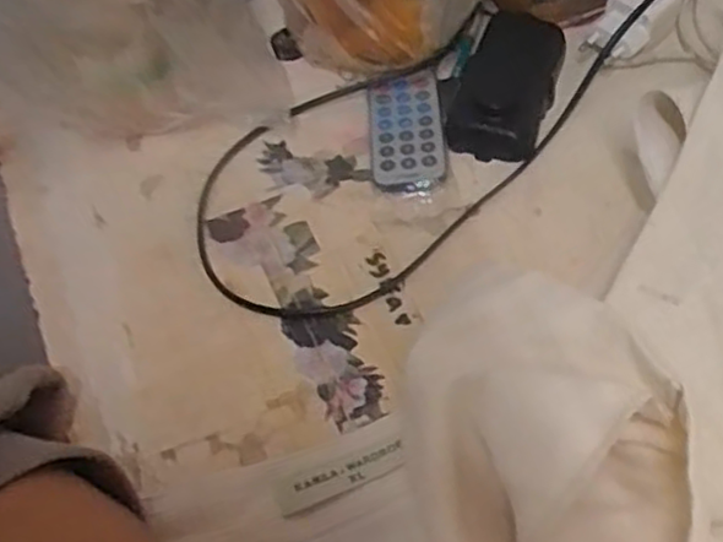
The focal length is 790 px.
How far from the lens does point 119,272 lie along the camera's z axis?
41.3 centimetres

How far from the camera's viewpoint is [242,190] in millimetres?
433

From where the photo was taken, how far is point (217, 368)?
1.238ft

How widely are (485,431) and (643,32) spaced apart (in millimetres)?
291

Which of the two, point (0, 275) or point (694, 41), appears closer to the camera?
point (694, 41)

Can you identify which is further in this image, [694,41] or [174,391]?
[694,41]

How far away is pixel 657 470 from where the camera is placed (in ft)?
0.994

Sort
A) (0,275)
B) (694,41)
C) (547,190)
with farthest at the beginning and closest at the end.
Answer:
(0,275) > (694,41) > (547,190)

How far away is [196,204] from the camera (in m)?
0.433

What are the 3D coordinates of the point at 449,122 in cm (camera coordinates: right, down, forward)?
(4.9, -8.1, 43.1)

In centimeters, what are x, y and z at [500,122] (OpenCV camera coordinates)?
(7.6, -8.0, 42.0)

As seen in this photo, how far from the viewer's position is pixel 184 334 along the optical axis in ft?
1.279

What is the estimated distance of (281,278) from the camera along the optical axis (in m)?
0.400

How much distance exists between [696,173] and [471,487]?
0.610 feet

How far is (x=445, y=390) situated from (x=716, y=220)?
161 mm

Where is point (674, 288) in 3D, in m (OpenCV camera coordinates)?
(0.142, 0.008, 0.339)

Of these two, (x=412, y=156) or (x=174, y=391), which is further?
(x=412, y=156)

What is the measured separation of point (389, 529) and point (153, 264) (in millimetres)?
178

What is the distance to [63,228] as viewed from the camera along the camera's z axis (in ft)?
1.421

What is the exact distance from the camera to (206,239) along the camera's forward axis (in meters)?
0.417

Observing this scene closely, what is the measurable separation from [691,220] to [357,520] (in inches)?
7.77

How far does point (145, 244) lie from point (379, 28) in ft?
0.553

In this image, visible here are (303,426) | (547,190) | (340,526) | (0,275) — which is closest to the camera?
(340,526)
